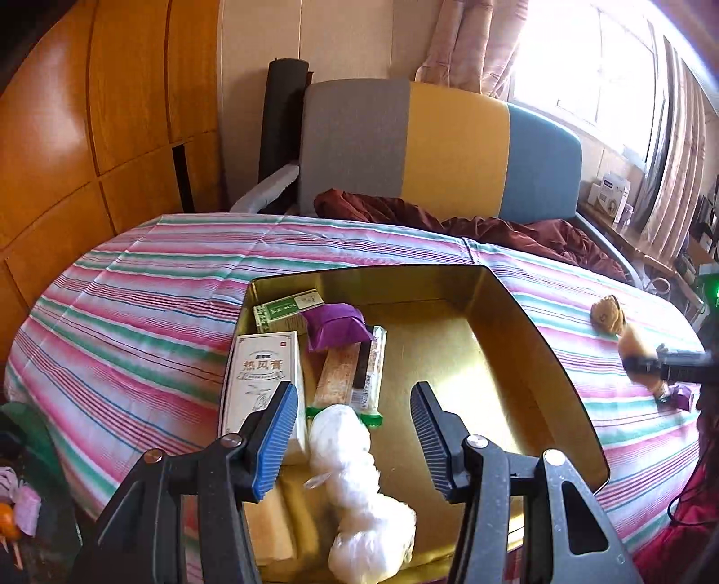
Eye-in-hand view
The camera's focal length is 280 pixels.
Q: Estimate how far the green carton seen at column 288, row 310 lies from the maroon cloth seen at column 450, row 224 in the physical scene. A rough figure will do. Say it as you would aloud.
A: sixteen inches
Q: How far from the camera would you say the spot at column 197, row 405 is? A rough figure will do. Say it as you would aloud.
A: eight inches
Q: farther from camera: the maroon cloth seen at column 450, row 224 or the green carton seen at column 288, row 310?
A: the maroon cloth
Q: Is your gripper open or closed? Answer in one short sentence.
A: The gripper is open.
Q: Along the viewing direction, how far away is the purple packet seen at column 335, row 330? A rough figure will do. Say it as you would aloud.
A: nine inches
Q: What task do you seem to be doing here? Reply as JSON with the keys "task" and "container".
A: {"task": "picking up or placing small items", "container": "gold-coloured tray"}
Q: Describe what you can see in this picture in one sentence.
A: A gripper is held over a gold-coloured tray containing boxes, a wrapped snack and a bundled white plastic bag, on a table with a striped cloth, with a padded chair and a bright window behind.
